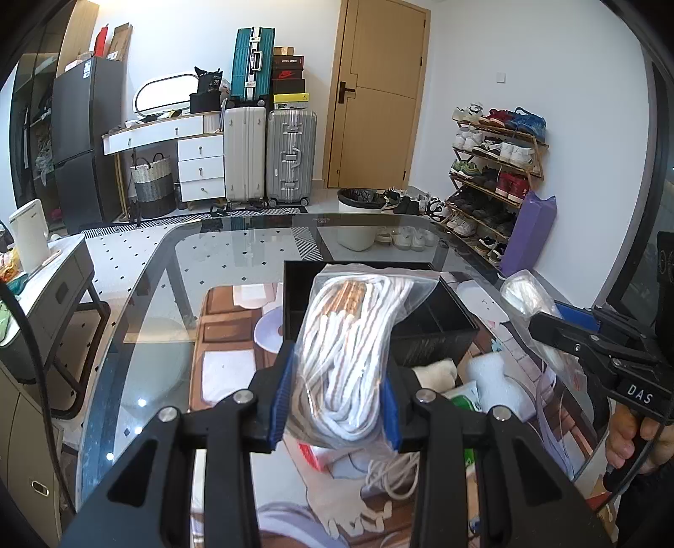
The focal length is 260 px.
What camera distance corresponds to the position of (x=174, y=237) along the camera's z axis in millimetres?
467

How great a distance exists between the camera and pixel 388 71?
71.34 inches

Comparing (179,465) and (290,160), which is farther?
(290,160)

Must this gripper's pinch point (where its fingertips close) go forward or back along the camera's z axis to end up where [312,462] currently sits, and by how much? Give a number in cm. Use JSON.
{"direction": "forward", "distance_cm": 3.1}

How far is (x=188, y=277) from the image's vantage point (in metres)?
0.358

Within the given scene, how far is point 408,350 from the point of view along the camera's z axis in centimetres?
20.6

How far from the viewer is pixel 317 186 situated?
7.663 ft

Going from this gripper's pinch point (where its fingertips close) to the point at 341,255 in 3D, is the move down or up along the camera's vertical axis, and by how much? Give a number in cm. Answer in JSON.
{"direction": "up", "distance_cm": 7.9}

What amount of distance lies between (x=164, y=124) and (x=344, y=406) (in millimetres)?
1994

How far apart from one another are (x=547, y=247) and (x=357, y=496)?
171.4 cm

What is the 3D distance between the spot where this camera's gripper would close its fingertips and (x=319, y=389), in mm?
36

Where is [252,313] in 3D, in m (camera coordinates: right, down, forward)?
(-0.102, 0.041, 0.305)

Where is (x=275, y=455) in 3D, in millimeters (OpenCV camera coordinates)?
(-49, 141, 170)

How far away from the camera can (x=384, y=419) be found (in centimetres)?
8.6

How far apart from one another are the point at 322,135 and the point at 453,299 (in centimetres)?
227.8

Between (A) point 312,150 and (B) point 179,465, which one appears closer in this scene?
(B) point 179,465

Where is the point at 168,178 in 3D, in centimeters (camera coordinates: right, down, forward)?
(-128.0, -77.6, 157.0)

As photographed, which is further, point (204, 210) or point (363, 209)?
point (204, 210)

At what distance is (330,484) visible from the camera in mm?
155

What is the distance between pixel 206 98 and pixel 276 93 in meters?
0.510

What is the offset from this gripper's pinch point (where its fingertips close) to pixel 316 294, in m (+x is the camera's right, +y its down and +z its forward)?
(-0.010, -0.027, 0.004)

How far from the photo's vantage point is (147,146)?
1537 millimetres

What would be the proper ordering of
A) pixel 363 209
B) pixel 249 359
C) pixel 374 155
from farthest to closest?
pixel 374 155
pixel 363 209
pixel 249 359

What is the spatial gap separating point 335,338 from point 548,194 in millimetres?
1747

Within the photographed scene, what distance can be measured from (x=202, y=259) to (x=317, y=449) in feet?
1.178

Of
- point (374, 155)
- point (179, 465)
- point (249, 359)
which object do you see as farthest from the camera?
point (374, 155)

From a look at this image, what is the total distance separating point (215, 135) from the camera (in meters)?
1.446
